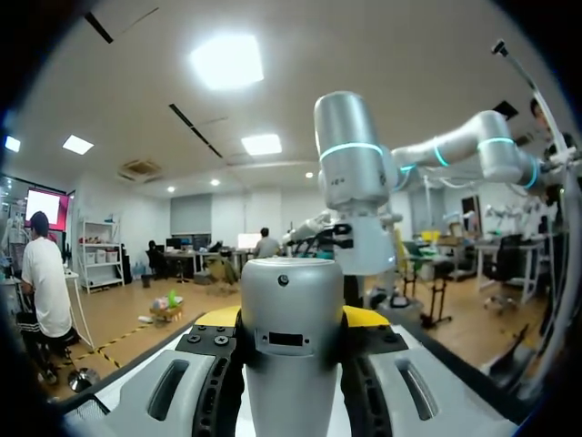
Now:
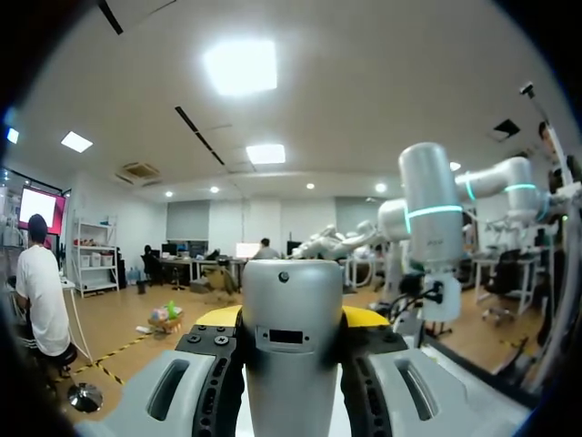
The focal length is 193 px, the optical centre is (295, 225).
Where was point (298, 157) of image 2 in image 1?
[294, 146]
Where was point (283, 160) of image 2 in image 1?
[279, 150]
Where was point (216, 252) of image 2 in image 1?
[219, 244]
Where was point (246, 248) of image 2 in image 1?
[248, 239]
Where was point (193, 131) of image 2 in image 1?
[188, 126]
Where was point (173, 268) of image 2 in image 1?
[177, 261]
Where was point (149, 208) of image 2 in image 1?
[152, 204]
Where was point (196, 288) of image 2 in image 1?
[200, 280]
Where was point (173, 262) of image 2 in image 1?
[177, 256]
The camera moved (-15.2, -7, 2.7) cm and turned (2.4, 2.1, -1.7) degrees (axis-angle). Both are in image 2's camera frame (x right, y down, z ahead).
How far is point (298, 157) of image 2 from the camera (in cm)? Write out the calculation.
In image 1: (294, 146)
Lens distortion: small
With the camera's turn undone = (294, 146) rotated by (-2.4, -2.1, 1.7) degrees = (289, 155)
Parallax in x = 289 - 298 = -9 px, too small to triangulate
Estimated depth ~ 325.4 cm
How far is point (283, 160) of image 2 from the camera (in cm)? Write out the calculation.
In image 1: (279, 150)
Lens distortion: small
With the camera's turn undone = (279, 150) rotated by (-2.4, -2.1, 1.7) degrees = (274, 158)
Parallax in x = 274 - 283 = -9 px, too small to triangulate
Estimated depth ~ 338.0 cm
